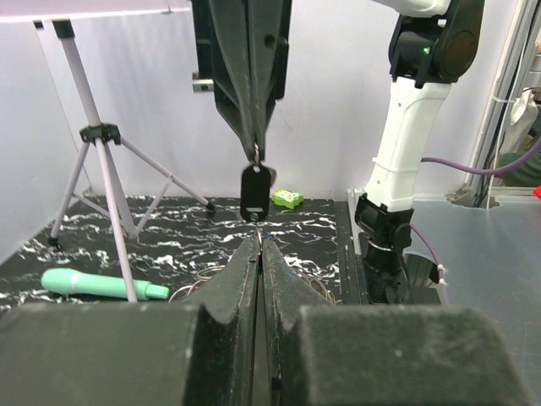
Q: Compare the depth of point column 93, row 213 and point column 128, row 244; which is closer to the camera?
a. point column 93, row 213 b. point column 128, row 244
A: b.
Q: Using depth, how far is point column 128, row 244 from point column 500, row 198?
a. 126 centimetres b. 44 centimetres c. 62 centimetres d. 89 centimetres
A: d.
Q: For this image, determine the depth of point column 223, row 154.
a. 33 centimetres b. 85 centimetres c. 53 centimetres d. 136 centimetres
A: b.
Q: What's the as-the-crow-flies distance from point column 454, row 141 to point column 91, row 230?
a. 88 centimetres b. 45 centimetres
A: a.
